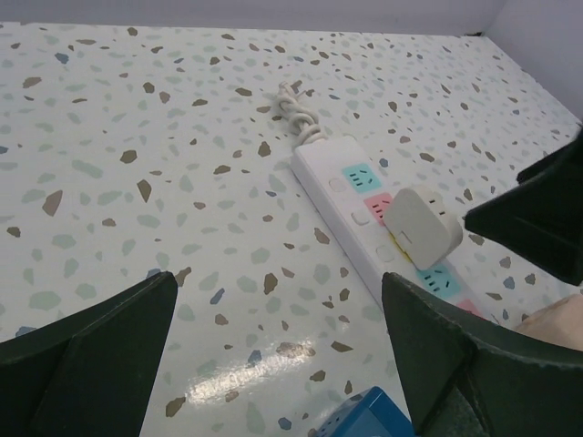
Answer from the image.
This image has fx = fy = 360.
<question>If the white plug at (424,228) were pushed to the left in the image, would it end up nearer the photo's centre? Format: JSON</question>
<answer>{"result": "yes"}</answer>
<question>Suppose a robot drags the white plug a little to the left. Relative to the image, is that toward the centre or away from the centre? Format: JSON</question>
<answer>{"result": "toward the centre"}</answer>
